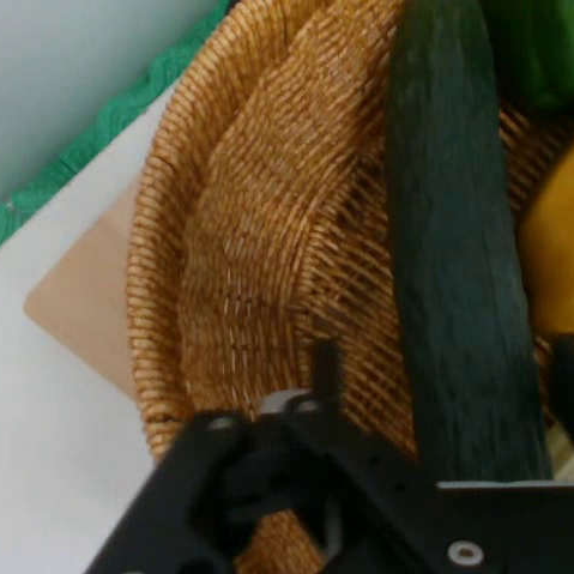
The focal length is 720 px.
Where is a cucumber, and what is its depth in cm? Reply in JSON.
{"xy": [460, 276], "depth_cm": 20.6}
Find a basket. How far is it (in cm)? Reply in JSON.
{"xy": [234, 276], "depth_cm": 25.3}
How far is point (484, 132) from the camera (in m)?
0.230
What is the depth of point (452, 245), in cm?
21.0
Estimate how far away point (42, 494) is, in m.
0.266
